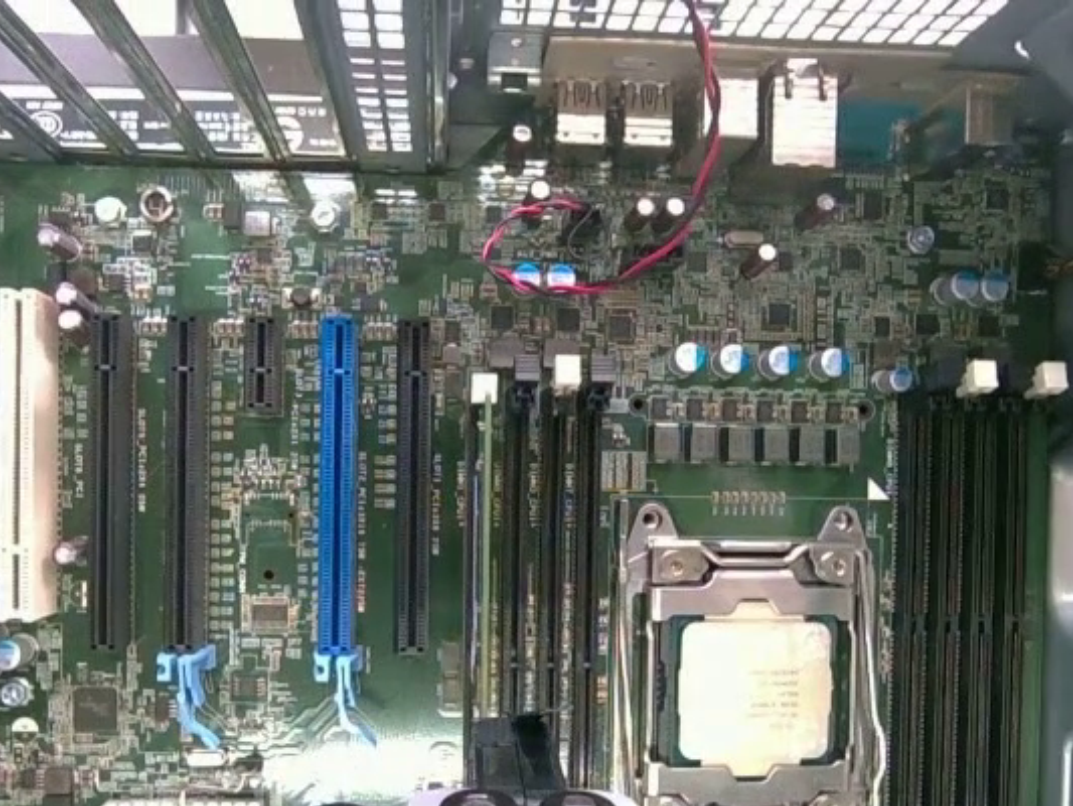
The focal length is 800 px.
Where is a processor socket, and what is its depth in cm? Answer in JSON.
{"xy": [753, 686], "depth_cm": 22.1}
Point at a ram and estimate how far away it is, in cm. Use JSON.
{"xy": [480, 543], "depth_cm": 21.9}
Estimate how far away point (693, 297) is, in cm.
22.5
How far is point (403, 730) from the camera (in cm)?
22.3
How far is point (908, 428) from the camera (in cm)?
22.5
